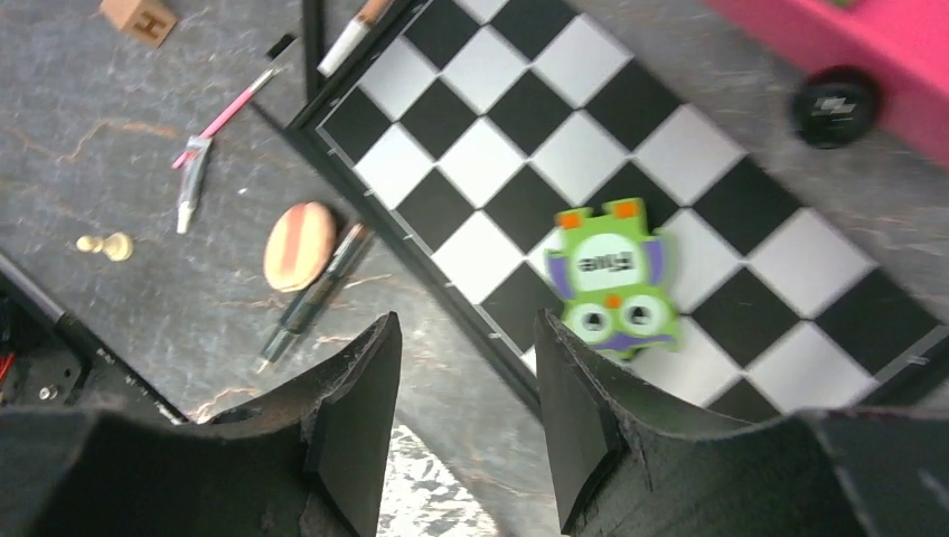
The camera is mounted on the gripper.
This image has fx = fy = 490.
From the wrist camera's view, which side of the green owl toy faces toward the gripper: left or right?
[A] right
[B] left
[B] left
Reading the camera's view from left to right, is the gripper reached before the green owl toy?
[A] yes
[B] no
[A] yes
